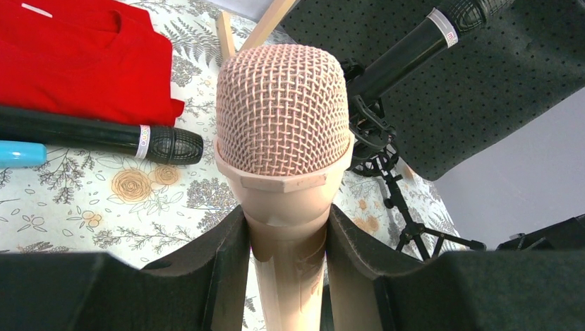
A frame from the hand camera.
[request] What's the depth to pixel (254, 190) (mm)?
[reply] Maybe 94 mm.
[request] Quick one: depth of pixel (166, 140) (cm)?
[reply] Its depth is about 33.1 cm.
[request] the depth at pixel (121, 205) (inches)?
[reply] 12.2 in from the camera.
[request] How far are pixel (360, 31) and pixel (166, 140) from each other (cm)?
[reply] Approximately 43.9 cm.
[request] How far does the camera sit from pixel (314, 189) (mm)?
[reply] I'd say 95 mm.
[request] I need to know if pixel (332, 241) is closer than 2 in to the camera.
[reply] no
